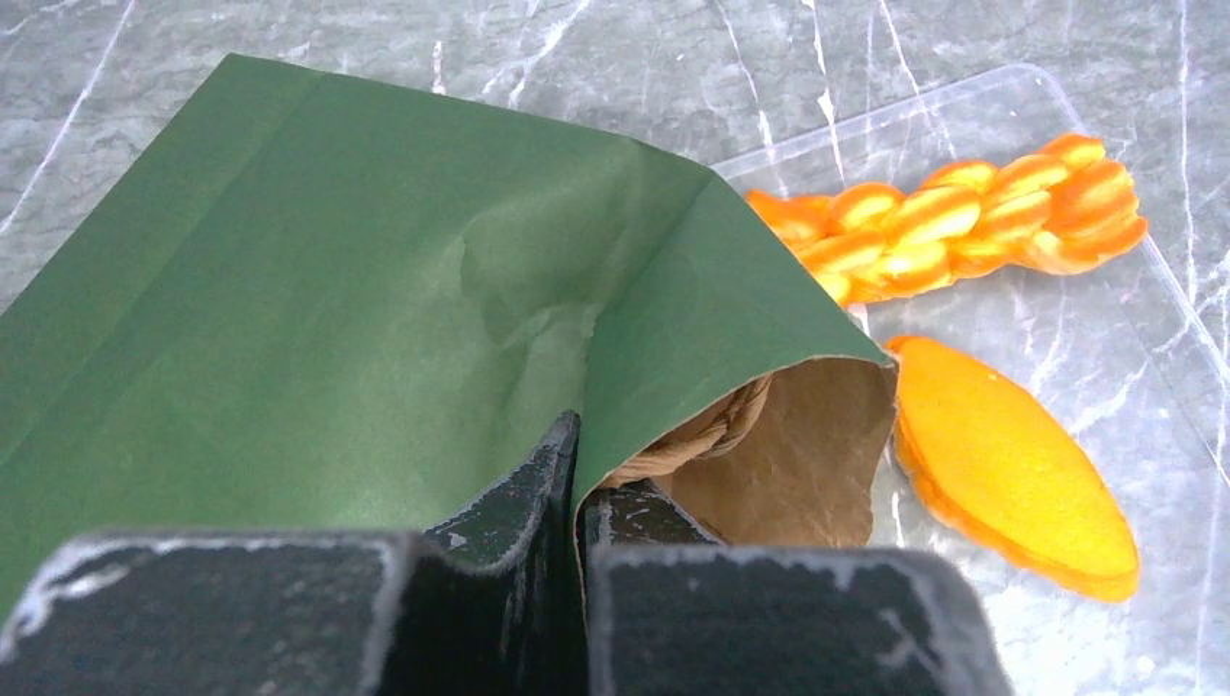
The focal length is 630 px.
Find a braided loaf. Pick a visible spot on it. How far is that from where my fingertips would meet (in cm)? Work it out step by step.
Where the fingertips would meet: pixel (587, 425), depth: about 14.9 cm
Braided loaf: pixel (1039, 213), depth: about 31.9 cm
Forward = object depth - fingertip depth = 31.9 - 14.9 = 17.0 cm
Right of the fingertips: about 22.5 cm
Down from the fingertips: about -8.8 cm
Total distance = sqrt(forward^2 + right^2 + down^2) = sqrt(17.0^2 + 22.5^2 + (-8.8)^2) = 29.5 cm
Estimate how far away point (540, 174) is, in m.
0.240
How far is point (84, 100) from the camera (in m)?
0.330
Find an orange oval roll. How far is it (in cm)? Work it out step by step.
Position in the image: (1005, 479)
Opposite edges: (969, 536), (1045, 412)
Apparent size = sqrt((1045 - 969)^2 + (536 - 412)^2) = 145 px
Physical size: about 6.6 cm
Depth = focal length * physical size / apparent size = 630 * 6.6 / 145 = 28.7 cm
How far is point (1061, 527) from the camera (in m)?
0.259
